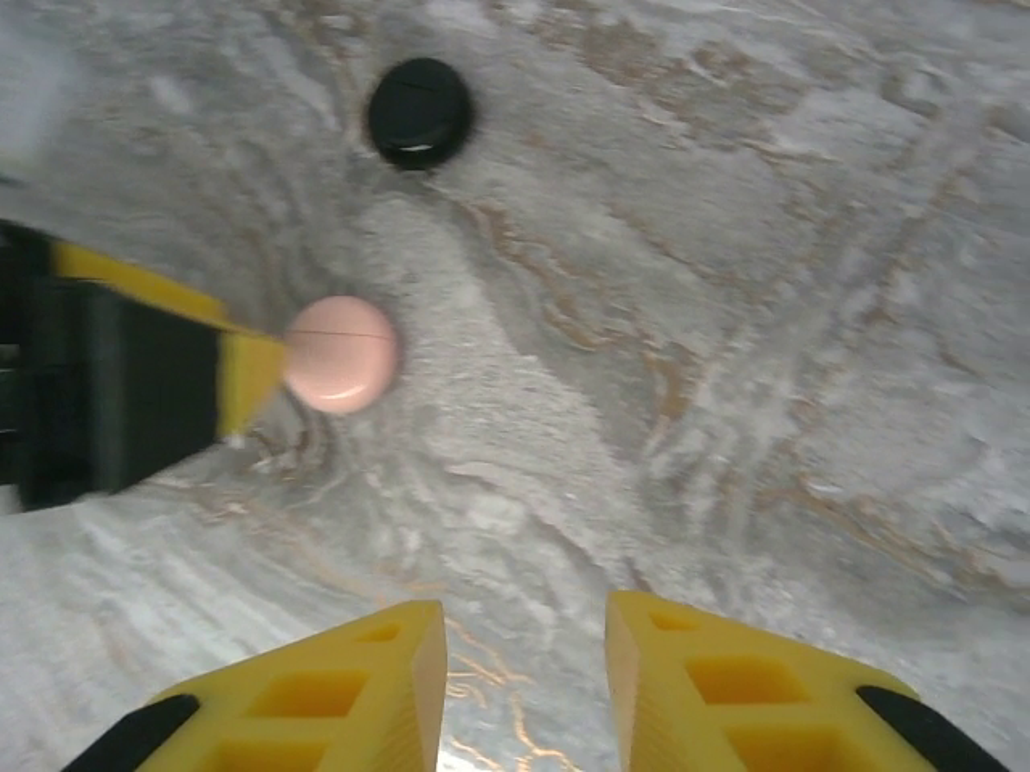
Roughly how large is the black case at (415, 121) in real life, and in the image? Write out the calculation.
Actual span: about 4.8 cm
Opposite edges: (389, 161), (451, 68)
Apparent span = sqrt((451 - 389)^2 + (161 - 68)^2) = 112 px
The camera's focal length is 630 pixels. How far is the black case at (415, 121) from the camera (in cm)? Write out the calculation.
Distance = focal length * actual span / apparent span = 630 * 4.8 / 112 = 27.0 cm
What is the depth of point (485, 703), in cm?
24.5
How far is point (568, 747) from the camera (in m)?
0.236
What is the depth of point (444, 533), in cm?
25.8
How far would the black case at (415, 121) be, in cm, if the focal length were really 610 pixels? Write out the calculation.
Distance = focal length * actual span / apparent span = 610 * 4.8 / 112 = 26.1 cm
